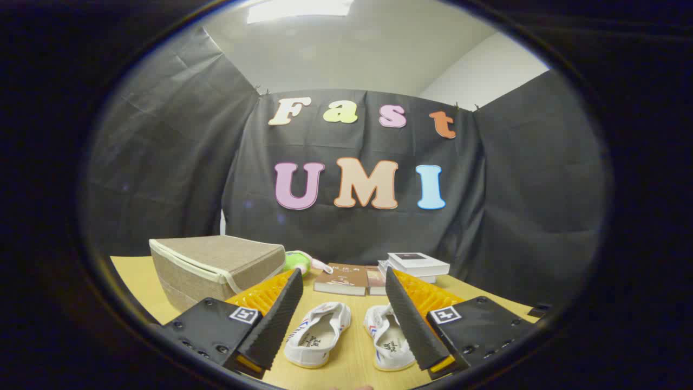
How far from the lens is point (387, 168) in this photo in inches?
42.32

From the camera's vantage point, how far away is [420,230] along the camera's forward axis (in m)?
1.003

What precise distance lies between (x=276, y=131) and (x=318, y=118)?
328 mm

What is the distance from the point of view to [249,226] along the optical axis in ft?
3.389

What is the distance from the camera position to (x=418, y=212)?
1026 millimetres

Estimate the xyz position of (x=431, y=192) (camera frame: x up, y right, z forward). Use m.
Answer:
(0.071, 0.514, 1.037)

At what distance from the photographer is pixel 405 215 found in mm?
1030

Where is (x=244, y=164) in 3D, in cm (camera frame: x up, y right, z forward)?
(30.3, -74.2, 107.1)

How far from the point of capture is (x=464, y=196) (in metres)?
1.001

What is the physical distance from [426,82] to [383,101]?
4.831ft

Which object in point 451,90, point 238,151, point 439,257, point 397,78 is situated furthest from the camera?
point 397,78

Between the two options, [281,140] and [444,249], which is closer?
[444,249]

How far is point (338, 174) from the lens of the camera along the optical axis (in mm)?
1077

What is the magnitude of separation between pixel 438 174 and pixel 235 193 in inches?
53.86

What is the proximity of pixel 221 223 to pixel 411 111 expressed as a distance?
1.717 meters

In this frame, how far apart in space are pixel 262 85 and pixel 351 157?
4.214 feet

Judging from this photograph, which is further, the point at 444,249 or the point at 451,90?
the point at 451,90

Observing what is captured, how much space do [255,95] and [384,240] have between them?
1716 millimetres

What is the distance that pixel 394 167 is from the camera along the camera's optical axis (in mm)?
1073

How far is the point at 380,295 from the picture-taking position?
19.67 inches

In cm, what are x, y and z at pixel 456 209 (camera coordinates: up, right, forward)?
(-5.5, 67.8, 98.9)

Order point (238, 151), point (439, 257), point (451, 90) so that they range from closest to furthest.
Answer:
point (439, 257)
point (238, 151)
point (451, 90)

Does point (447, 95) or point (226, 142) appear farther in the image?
point (447, 95)
